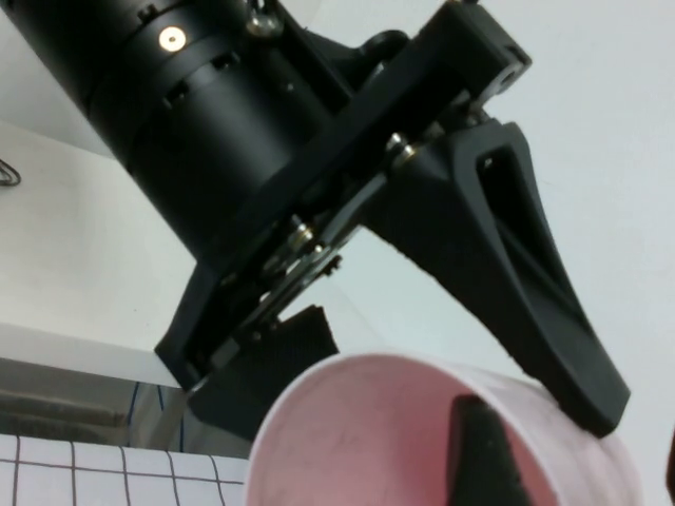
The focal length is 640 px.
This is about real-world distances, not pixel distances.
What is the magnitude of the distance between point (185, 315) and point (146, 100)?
0.054 meters

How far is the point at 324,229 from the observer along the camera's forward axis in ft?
0.477

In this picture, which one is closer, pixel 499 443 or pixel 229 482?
pixel 499 443

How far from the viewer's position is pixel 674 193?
48.8 centimetres

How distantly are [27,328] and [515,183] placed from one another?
1.733 feet

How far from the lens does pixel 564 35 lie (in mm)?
579

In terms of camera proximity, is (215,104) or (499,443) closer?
(499,443)

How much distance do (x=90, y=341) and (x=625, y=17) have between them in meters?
0.545

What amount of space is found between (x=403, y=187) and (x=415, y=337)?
1.863ft

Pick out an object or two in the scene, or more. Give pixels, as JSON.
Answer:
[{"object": "cup", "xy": [359, 443]}]

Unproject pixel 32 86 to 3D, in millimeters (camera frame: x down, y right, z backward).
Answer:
(-253, -431, -932)

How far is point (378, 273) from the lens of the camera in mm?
757

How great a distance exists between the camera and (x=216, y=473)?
0.552 meters

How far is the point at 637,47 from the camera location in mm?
520

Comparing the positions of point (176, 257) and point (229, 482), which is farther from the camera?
point (176, 257)

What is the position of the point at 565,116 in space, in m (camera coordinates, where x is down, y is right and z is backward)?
(-0.128, 0.208, -0.566)

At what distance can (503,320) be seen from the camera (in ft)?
0.440

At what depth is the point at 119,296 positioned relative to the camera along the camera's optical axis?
677 millimetres
